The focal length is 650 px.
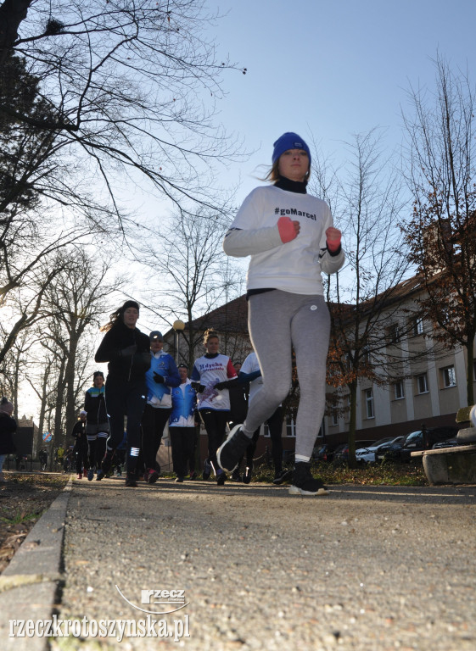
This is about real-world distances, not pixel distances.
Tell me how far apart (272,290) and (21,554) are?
2776 mm

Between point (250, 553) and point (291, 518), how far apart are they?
3.62 feet

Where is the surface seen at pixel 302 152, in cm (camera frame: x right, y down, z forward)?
(49, -131, 490)

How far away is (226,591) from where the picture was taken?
69.8 inches

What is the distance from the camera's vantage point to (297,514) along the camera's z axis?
355 centimetres

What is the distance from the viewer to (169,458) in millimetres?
28234

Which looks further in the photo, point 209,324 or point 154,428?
point 209,324

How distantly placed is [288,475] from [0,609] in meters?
6.98

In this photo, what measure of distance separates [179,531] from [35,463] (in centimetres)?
6902

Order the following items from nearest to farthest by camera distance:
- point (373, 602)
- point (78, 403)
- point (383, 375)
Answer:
point (373, 602) → point (383, 375) → point (78, 403)

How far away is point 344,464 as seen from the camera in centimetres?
1912

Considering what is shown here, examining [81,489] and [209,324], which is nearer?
[81,489]

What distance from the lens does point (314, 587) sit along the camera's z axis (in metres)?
1.79

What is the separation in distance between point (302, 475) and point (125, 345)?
3.52 m

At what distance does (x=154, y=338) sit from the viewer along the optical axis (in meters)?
10.2

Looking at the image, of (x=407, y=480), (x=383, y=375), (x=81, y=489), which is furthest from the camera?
(x=383, y=375)

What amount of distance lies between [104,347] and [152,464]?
3185mm

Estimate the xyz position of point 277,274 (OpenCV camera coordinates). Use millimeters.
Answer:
(280, -361, 4543)

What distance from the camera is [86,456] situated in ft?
51.1

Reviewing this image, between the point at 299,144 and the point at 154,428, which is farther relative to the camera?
the point at 154,428

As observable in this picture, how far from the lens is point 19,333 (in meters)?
21.3

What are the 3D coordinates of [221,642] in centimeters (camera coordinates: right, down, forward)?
(-3, 67, 137)

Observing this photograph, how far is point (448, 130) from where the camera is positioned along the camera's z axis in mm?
14797
